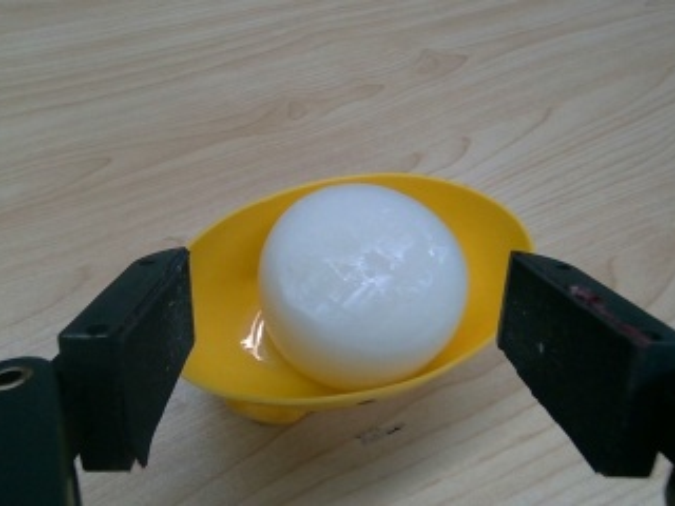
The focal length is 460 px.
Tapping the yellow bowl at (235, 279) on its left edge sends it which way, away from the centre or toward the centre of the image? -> toward the centre
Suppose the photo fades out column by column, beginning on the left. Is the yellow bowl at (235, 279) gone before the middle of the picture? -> yes
